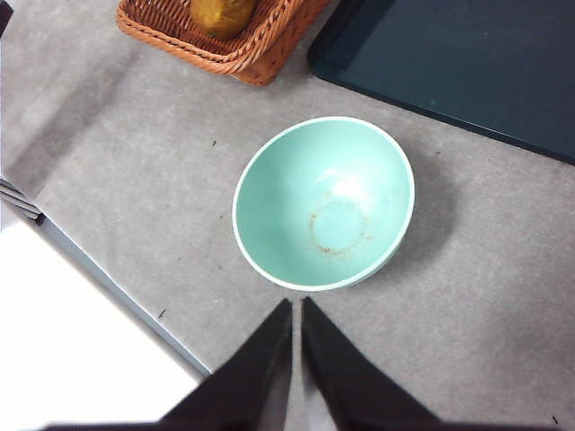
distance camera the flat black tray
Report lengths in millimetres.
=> 314mm
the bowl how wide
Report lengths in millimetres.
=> 125mm
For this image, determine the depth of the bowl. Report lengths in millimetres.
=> 316mm
